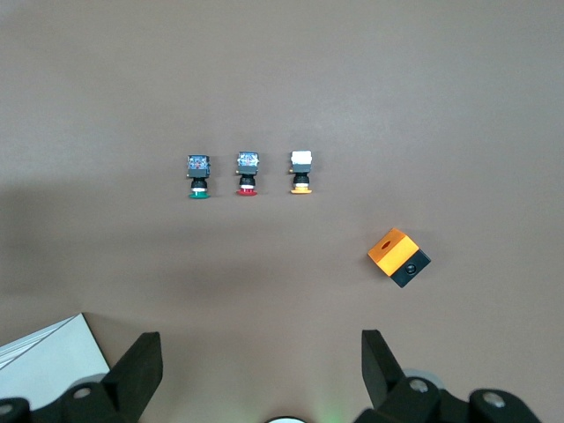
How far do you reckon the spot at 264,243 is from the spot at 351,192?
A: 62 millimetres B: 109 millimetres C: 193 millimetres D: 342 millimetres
C
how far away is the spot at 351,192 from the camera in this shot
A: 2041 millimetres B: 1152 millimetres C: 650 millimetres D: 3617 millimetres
C
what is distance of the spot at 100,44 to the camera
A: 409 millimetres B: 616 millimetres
B
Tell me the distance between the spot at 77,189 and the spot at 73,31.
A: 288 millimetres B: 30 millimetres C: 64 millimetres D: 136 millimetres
A
